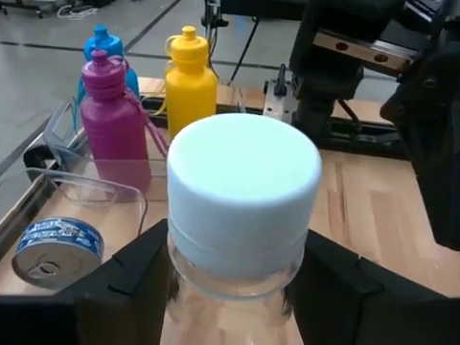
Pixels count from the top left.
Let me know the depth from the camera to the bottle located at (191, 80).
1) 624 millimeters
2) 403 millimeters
2)
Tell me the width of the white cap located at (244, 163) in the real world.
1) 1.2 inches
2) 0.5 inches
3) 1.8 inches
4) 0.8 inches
1)
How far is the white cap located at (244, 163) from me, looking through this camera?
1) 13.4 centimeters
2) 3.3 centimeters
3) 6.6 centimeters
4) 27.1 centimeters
3)
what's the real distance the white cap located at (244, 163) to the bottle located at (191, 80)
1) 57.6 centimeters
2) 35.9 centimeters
2)
